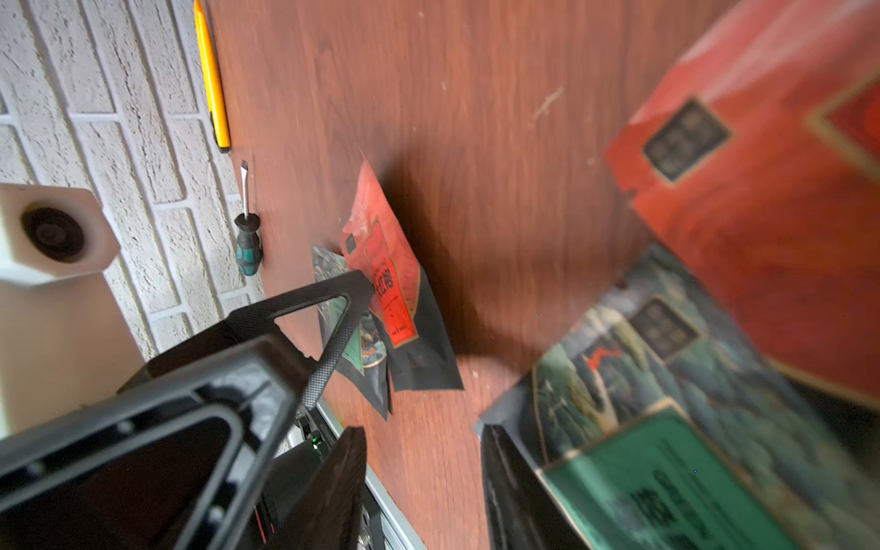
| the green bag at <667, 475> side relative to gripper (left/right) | right |
